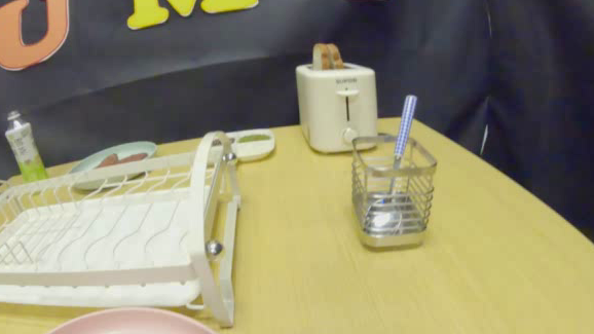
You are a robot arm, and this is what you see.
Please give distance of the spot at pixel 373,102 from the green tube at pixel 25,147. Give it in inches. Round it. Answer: 27
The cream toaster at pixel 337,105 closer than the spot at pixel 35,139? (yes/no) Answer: yes
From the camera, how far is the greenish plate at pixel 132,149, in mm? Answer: 718
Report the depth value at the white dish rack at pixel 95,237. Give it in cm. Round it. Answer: 34
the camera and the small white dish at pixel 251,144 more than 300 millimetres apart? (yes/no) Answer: yes
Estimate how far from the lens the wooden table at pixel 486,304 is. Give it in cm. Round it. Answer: 23
